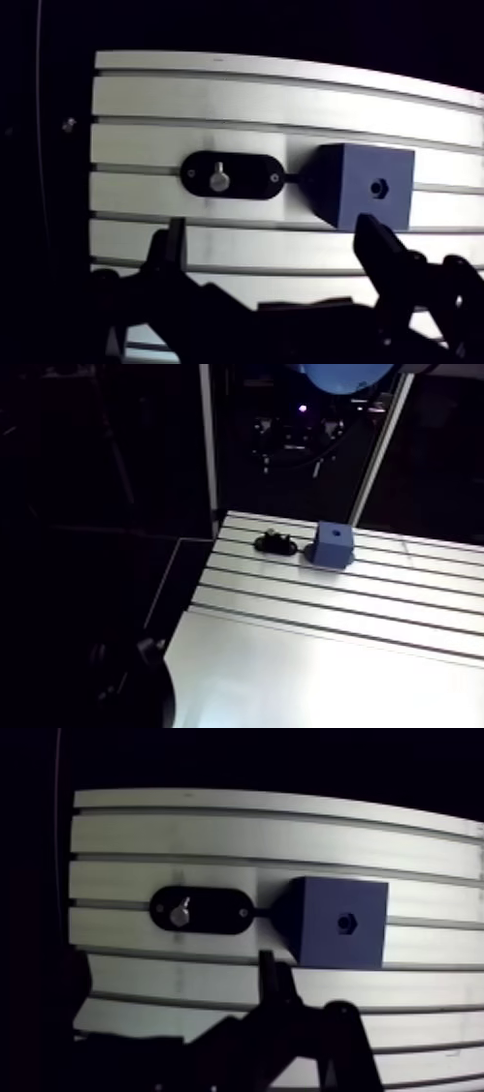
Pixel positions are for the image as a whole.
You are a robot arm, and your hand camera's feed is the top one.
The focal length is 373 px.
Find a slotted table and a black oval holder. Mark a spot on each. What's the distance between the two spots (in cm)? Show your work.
Slotted table: at (149, 145), depth: about 37.1 cm
Black oval holder: at (254, 177), depth: about 36.1 cm
Gap in the image plane: about 11.0 cm
Depth gap = 37.1 - 36.1 = 1.0 cm
Straight-line distance = sqrt(gap in the image plane^2 + depth gap^2) = sqrt(11.0^2 + 1.0^2) = 11.0 cm
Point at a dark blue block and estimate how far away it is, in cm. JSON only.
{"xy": [361, 184], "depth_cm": 30.3}
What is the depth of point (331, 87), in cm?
37.0
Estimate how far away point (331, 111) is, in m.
0.367
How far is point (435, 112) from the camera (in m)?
0.365
